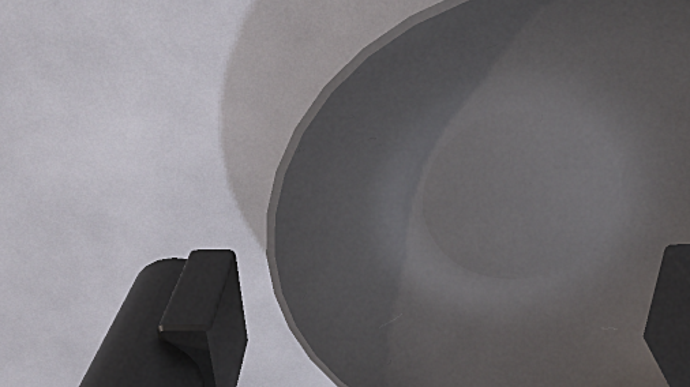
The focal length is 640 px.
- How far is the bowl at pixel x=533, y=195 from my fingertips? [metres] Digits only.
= 0.174
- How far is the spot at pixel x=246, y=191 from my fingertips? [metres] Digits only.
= 0.182
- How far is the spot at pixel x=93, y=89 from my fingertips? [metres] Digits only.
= 0.197
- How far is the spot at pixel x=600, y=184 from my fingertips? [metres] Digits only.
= 0.182
